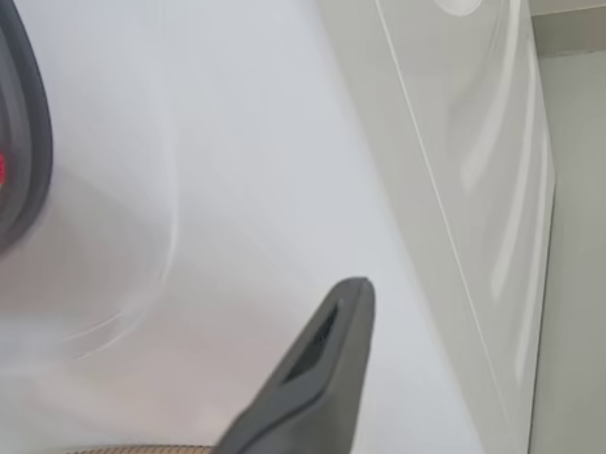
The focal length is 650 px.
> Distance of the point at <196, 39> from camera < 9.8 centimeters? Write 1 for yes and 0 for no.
0
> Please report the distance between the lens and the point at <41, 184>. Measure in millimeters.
approx. 342 millimeters
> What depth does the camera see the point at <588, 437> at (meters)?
approx. 0.461 meters
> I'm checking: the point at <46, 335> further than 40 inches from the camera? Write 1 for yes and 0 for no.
0
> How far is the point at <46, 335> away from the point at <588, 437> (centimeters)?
approx. 37.3 centimeters
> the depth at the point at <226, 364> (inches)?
approx. 14.3 inches
